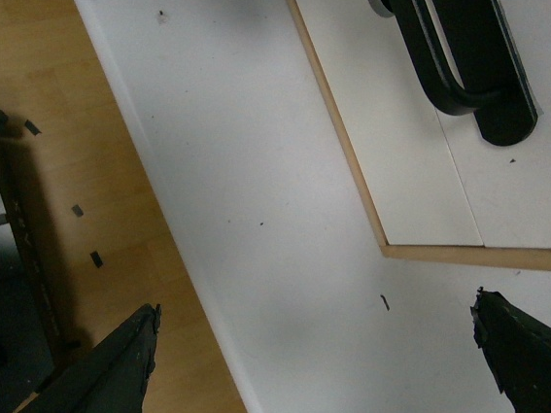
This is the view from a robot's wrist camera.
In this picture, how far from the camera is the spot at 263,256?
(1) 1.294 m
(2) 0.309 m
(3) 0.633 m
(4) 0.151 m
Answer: 2
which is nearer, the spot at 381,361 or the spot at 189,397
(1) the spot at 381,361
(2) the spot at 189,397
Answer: 1
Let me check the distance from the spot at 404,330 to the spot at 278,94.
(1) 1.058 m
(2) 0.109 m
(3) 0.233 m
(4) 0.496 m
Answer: 3
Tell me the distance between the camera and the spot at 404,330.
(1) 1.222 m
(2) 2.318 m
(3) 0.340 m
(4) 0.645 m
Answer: 3
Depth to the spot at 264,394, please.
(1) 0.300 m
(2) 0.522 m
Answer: 1
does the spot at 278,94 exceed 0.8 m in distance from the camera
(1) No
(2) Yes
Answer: 1
